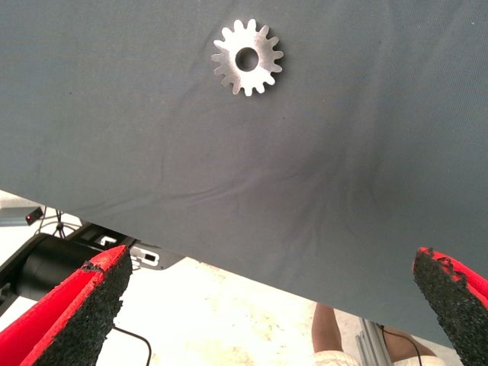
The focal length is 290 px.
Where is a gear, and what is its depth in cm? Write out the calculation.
Pixel: (239, 40)
Edge pixels: (224, 28), (266, 82)
Apparent span = √((266 - 224)² + (82 - 28)²) = 68 px
True span ≈ 4.5 cm
Depth = focal length × true span / apparent span = 290 × 4.5 / 68 = 19.2 cm
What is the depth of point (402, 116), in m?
0.235
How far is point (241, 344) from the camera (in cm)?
178.9
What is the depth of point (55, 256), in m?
0.557
